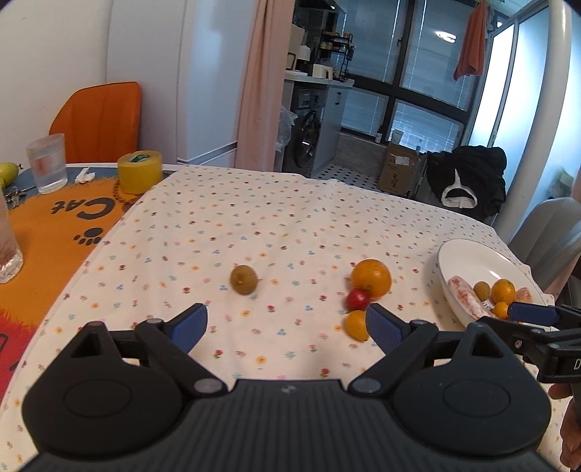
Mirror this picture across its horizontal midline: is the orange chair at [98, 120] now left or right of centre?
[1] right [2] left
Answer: [2]
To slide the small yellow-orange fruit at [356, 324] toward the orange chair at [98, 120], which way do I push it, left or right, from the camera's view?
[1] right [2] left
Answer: [2]
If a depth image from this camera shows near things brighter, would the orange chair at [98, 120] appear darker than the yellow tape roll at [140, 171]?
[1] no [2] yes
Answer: [2]
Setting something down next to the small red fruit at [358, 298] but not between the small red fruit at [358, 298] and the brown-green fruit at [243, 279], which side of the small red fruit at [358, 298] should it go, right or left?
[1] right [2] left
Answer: [1]
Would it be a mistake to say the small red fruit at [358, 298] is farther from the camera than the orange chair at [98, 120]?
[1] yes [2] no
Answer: [1]
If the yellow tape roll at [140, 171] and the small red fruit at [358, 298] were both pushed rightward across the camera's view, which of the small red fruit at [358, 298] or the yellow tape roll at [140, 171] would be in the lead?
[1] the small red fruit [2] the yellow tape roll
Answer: [1]
